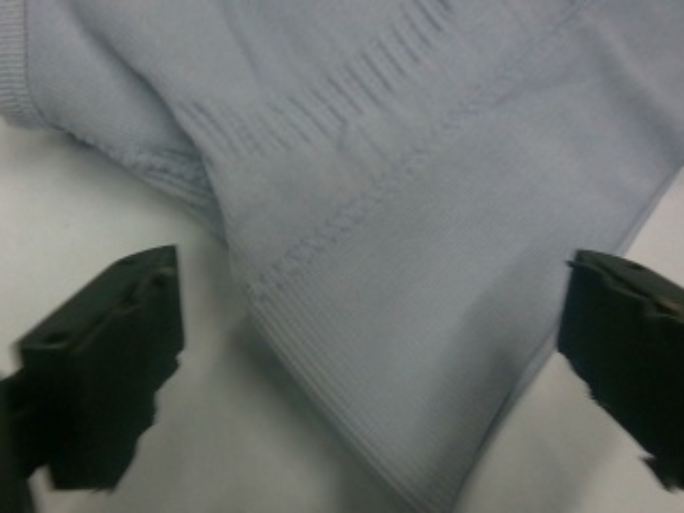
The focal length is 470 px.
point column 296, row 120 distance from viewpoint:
11.3 cm
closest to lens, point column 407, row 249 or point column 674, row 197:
point column 407, row 249
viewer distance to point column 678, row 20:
15.4 cm
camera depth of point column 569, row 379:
11.8 cm
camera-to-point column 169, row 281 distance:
8.4 cm
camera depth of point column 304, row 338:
10.0 cm
